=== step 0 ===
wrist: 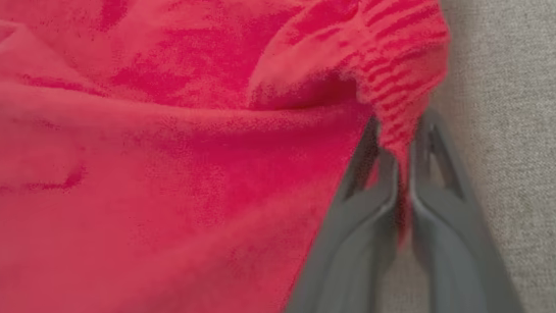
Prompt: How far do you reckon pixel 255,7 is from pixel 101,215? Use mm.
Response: 90 mm

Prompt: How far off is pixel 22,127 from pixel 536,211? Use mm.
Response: 185 mm

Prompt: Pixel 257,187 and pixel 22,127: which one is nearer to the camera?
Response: pixel 257,187

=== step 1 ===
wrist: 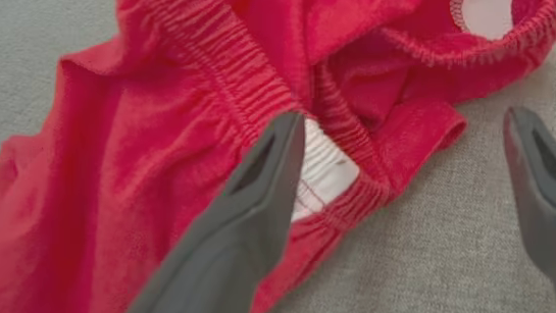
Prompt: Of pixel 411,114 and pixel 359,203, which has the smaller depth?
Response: pixel 359,203

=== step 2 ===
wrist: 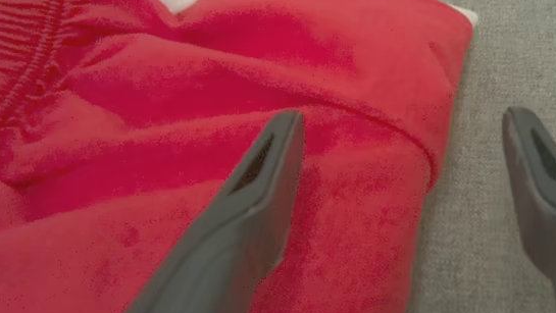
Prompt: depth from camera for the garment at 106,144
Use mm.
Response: 149 mm

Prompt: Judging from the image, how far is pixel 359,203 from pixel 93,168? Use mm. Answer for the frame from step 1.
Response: 90 mm

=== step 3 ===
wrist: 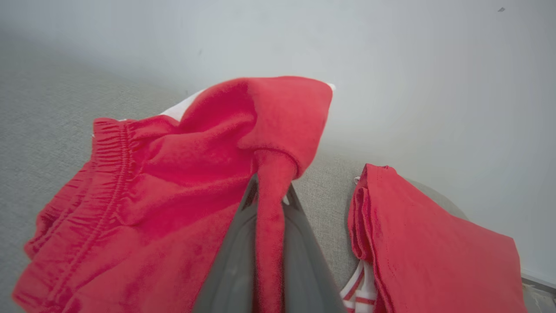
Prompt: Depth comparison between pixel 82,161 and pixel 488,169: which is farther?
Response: pixel 488,169

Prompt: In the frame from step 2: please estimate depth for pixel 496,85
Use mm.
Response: 165 mm

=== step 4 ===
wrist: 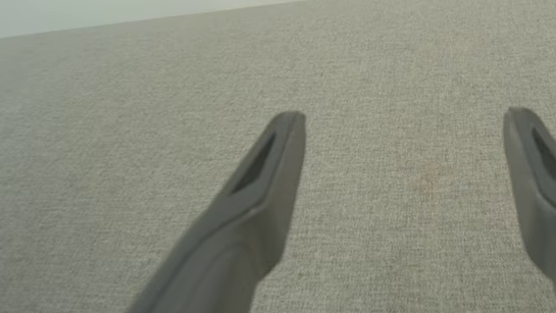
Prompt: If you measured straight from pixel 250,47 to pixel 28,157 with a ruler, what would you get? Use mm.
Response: 160 mm

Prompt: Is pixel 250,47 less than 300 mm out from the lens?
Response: no

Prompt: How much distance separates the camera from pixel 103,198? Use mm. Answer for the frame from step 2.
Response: 147 mm

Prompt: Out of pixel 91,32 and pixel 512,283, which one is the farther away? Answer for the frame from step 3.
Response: pixel 91,32

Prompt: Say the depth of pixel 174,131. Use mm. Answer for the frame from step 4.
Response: 327 mm

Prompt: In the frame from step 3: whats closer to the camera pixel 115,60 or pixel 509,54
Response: pixel 509,54

